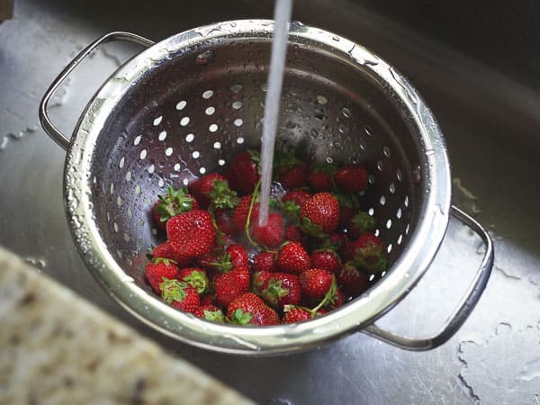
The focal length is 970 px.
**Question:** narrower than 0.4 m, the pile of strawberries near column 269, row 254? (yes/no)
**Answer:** Yes

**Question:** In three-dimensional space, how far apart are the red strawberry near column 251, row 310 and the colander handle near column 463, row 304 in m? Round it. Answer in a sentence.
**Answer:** The distance separating the red strawberry near column 251, row 310 and the colander handle near column 463, row 304 is roughly 0.14 m.

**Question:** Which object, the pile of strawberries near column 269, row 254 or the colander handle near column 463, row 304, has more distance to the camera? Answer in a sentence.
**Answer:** Between the pile of strawberries near column 269, row 254 and the colander handle near column 463, row 304, the object deeper in the scene is the pile of strawberries.

